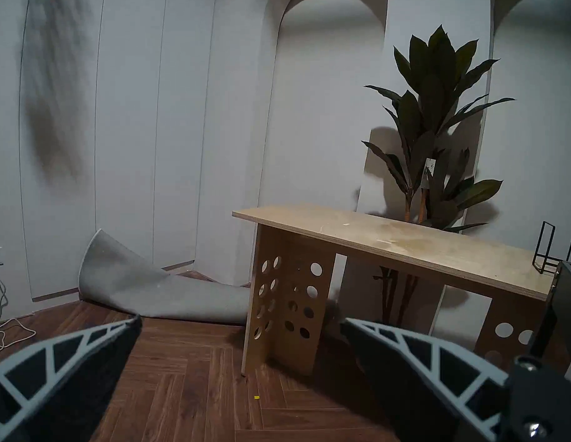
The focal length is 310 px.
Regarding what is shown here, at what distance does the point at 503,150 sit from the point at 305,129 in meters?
1.091

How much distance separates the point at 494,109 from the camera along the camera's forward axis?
55.10 inches

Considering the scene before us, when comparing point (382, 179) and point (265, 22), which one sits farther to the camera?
point (265, 22)

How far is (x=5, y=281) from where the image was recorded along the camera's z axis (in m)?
1.228

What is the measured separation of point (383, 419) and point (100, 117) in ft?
6.592

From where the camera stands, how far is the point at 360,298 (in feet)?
5.307

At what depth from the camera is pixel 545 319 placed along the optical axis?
40.4 cm

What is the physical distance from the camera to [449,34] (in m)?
1.301

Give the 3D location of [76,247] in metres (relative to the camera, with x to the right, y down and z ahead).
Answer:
(-1.172, 0.138, 1.534)

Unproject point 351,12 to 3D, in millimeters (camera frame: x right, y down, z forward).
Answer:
(403, -1217, 1711)

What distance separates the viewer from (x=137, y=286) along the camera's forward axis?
168.1cm

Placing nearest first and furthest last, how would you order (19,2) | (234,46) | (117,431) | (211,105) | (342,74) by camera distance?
(117,431), (19,2), (342,74), (234,46), (211,105)

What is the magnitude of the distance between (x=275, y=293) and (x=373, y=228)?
0.521 meters

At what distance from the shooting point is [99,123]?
59.85 inches

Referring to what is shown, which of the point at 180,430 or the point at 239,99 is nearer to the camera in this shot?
the point at 180,430

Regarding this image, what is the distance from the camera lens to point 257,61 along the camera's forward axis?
1.889 meters

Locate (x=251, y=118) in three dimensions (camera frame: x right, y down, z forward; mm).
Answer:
(-212, -671, 1967)

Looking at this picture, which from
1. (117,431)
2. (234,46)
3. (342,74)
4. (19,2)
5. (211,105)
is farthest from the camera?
(211,105)

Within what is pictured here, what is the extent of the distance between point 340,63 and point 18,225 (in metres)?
1.965

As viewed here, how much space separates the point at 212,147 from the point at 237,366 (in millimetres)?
1492

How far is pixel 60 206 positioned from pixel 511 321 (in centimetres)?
201.5

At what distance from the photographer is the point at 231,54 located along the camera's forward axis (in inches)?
77.72

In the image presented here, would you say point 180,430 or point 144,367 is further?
point 144,367
